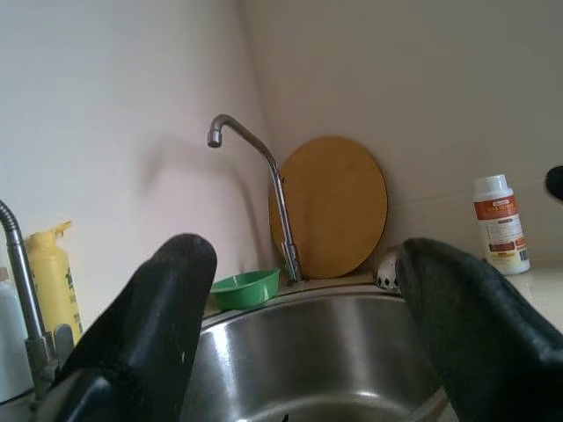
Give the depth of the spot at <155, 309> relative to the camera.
Around 6.4 centimetres
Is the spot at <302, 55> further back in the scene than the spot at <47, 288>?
Yep
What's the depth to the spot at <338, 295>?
Around 56.8 centimetres
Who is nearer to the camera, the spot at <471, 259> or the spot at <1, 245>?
The spot at <471, 259>
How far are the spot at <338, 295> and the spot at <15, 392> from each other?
Around 43.1 centimetres
